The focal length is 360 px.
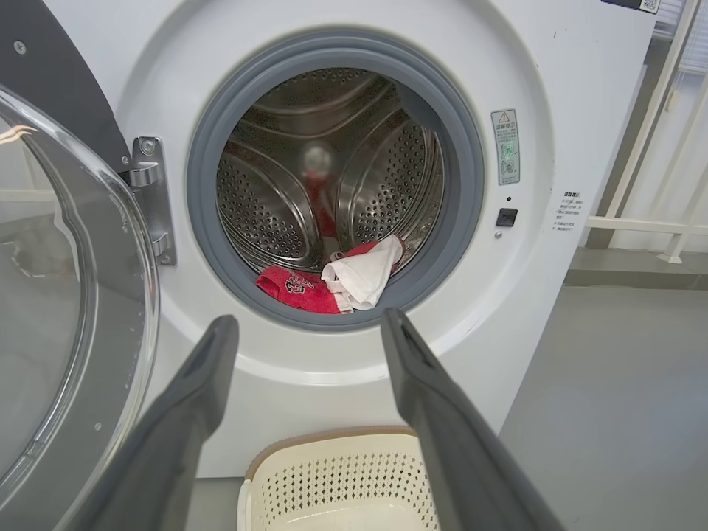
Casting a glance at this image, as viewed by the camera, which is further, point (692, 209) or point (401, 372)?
point (692, 209)

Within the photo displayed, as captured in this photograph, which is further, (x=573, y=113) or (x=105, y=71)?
(x=573, y=113)

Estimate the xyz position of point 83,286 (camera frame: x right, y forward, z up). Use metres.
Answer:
(-0.193, 0.240, -0.015)

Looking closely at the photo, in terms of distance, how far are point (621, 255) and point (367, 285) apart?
1376 mm

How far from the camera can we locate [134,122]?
309 millimetres

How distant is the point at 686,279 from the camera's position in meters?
1.369

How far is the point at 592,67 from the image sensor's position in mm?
350

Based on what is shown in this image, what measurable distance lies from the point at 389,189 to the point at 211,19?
17.74 inches

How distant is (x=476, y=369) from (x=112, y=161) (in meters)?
0.480

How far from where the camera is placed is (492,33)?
0.333 meters

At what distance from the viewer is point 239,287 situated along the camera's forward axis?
0.407 meters

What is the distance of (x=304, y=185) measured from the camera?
691 millimetres

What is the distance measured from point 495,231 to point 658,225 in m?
1.328

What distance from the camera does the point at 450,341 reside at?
18.91 inches

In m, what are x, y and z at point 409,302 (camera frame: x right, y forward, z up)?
(0.067, 0.460, -0.045)

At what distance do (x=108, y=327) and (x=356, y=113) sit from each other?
505 millimetres

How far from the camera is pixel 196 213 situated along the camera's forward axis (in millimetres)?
356

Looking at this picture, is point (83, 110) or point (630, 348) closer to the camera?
point (83, 110)

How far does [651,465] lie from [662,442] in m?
0.082

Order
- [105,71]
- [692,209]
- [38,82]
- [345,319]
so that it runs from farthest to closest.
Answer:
[692,209] > [345,319] > [105,71] > [38,82]

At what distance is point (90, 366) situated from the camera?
25.5 centimetres

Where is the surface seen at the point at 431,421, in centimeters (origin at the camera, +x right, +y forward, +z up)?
(1.4, 7.1, -3.0)

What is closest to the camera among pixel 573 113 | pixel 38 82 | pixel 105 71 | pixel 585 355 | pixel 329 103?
pixel 38 82
